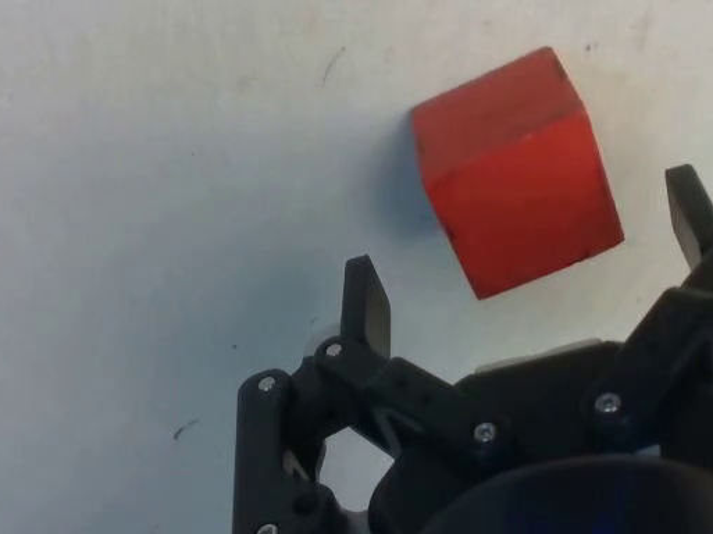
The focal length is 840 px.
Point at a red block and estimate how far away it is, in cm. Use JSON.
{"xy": [512, 166], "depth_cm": 24.0}
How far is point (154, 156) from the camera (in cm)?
28.6
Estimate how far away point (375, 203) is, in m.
0.302
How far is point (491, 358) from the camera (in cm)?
35.1
